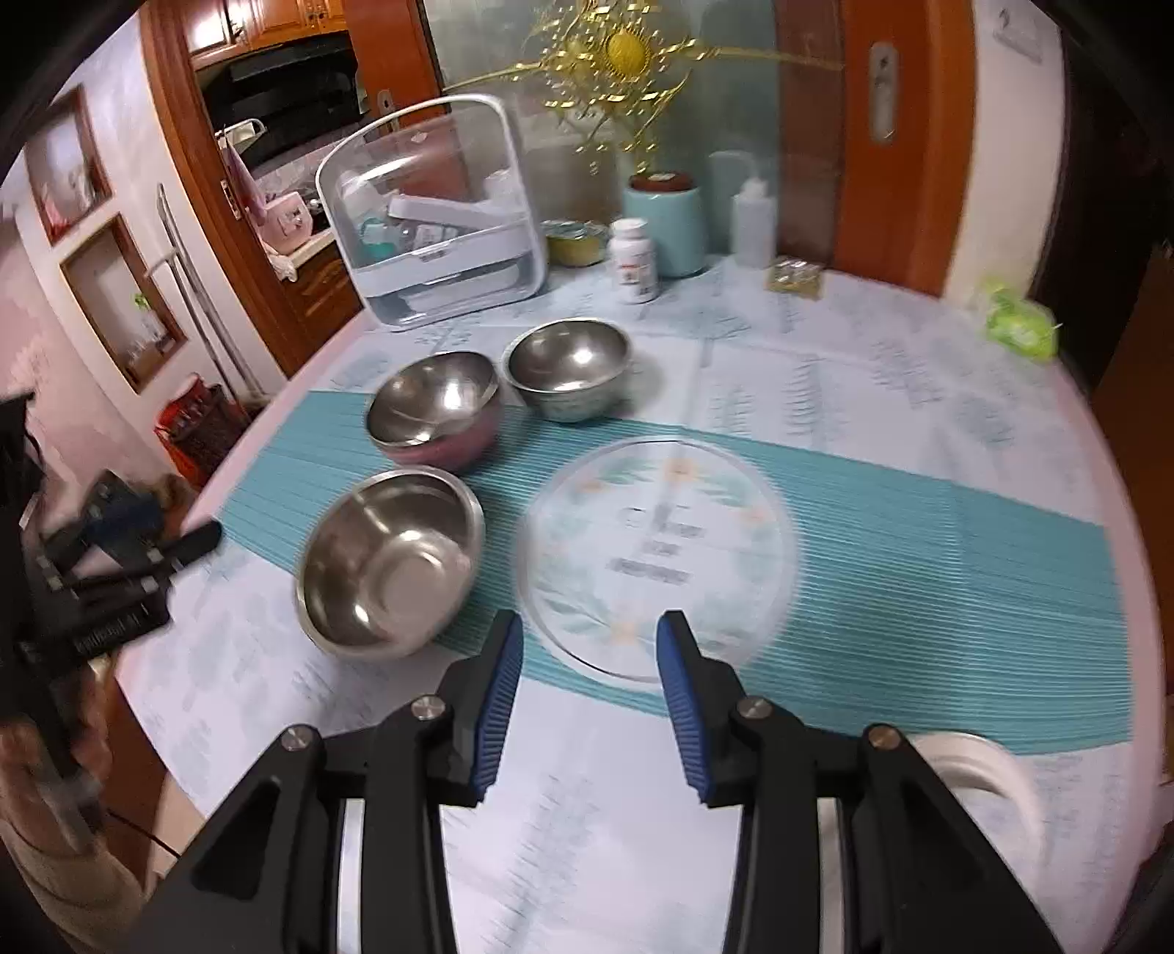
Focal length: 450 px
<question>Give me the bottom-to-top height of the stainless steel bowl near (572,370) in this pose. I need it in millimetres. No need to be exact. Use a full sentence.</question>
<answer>As it sits, the stainless steel bowl near (572,370) is 57 millimetres tall.</answer>
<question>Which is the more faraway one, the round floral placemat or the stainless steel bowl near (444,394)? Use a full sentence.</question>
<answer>In this photo, of the round floral placemat and the stainless steel bowl near (444,394), the more distant one is the stainless steel bowl.</answer>
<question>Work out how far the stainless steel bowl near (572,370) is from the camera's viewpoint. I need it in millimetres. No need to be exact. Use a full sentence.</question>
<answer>The scene depth at the stainless steel bowl near (572,370) is 394 millimetres.</answer>
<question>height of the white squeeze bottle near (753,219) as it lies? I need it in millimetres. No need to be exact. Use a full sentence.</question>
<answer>The white squeeze bottle near (753,219) rises 122 millimetres from the table.</answer>
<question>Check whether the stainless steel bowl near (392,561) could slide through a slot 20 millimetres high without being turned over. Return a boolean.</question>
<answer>false</answer>
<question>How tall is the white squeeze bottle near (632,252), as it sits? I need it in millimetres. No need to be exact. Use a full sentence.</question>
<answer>The white squeeze bottle near (632,252) rises 98 millimetres from the table.</answer>
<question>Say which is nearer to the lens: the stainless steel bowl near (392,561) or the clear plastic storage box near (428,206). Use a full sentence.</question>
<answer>Between the clear plastic storage box near (428,206) and the stainless steel bowl near (392,561), the nearer to the camera turns out to be the stainless steel bowl.</answer>
